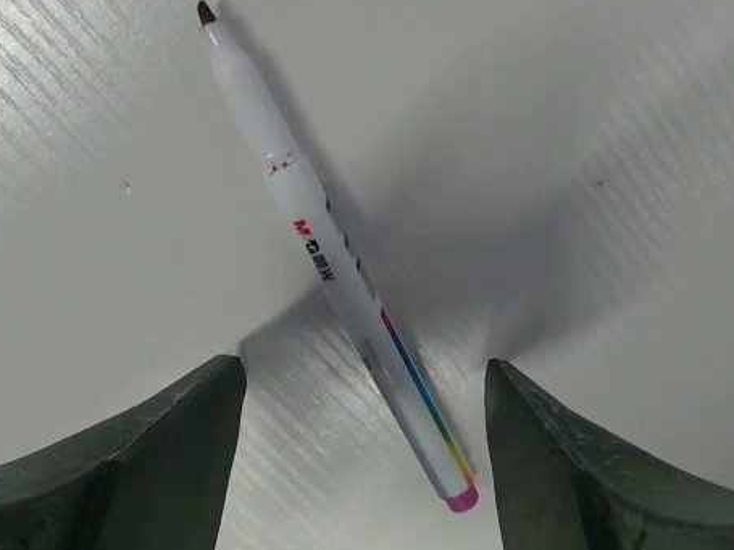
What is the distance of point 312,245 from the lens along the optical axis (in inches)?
5.27

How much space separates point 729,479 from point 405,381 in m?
0.098

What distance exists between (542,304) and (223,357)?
74 mm

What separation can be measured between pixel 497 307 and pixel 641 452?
0.061 m

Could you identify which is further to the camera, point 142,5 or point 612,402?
point 612,402

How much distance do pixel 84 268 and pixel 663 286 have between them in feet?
0.433

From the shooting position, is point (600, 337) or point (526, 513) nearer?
point (526, 513)

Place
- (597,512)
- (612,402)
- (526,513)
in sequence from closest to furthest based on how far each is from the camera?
(597,512)
(526,513)
(612,402)

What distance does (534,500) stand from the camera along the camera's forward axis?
9.8 cm

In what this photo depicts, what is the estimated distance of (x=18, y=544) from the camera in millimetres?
61

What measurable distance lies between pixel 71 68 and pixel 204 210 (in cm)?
3.7

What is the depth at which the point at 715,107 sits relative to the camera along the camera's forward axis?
0.417 ft

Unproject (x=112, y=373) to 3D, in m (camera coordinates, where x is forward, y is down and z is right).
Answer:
(0.154, 0.024, -0.062)

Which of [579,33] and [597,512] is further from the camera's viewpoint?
[579,33]

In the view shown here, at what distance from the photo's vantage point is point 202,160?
13.3cm

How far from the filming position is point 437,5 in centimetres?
12.0

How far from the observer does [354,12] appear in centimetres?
12.1

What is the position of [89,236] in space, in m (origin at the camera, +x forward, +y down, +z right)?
(0.140, -0.008, -0.061)

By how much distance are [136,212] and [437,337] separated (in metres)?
0.073

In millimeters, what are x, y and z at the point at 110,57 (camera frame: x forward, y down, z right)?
(125, -42, -50)

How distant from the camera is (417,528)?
0.176m

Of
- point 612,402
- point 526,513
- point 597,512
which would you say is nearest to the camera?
point 597,512

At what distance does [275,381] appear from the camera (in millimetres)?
155
